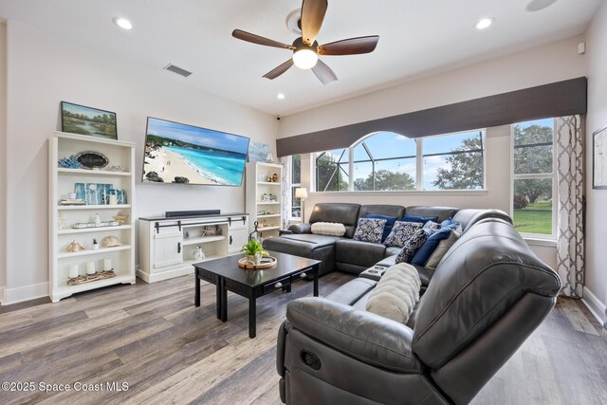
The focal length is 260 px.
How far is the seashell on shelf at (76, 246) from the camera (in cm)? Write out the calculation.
Edge pixels: (65, 250), (83, 246)
Real size ≈ 21.9 cm
Size in the image = √((83 - 65)² + (250 - 246)²) = 18 px
Distance = focal length × real size / size in the image = 260 × 21.9 / 18 = 316.3 cm
